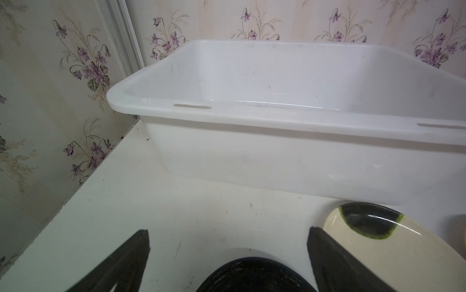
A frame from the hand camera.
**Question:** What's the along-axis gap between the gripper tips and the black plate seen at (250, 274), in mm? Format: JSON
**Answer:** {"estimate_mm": 32}

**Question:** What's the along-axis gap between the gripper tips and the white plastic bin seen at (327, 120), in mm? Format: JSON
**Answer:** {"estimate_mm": 69}

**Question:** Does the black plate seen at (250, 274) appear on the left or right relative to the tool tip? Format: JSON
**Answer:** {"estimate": "right"}

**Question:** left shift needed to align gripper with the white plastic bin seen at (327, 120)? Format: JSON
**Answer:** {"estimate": false}

